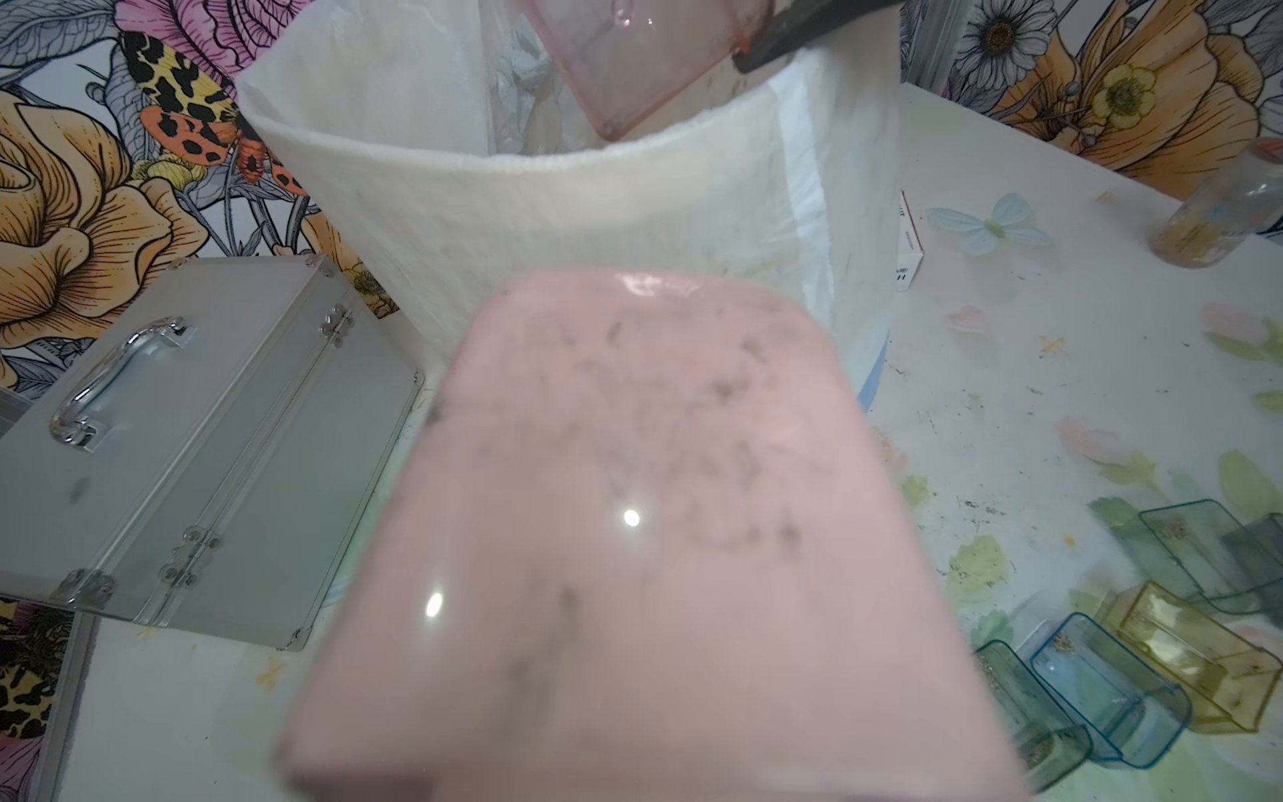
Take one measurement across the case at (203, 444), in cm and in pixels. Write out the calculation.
Actual size ~ 25.8 cm
Edge pixels: (167, 625), (242, 259)
Apparent size = sqrt((242 - 167)**2 + (625 - 259)**2) = 374 px
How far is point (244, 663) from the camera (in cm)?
35.8
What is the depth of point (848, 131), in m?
0.150
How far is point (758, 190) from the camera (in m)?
0.127
